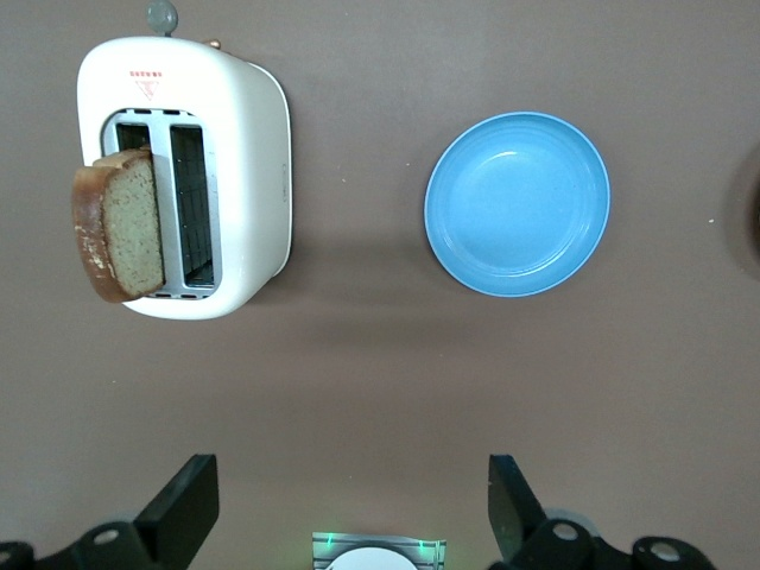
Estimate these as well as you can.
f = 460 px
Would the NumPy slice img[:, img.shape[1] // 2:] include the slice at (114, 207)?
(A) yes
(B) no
(B)

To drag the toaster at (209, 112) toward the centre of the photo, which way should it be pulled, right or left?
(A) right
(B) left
(A)

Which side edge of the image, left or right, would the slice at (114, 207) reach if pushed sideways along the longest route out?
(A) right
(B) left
(A)

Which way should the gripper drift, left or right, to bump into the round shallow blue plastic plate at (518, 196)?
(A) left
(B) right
(B)

